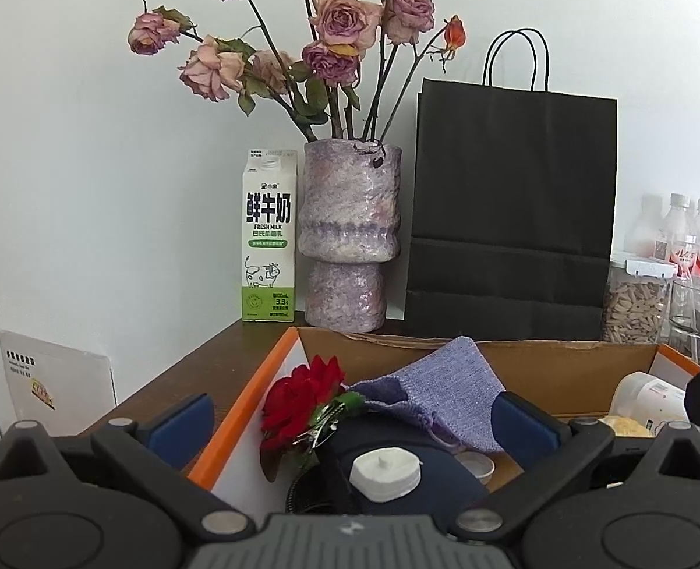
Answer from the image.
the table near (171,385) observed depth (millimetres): 380
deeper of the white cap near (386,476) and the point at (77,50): point at (77,50)
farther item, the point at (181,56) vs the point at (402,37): point at (181,56)
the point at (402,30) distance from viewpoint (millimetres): 417
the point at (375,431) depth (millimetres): 217
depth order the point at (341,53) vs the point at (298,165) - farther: point at (298,165)
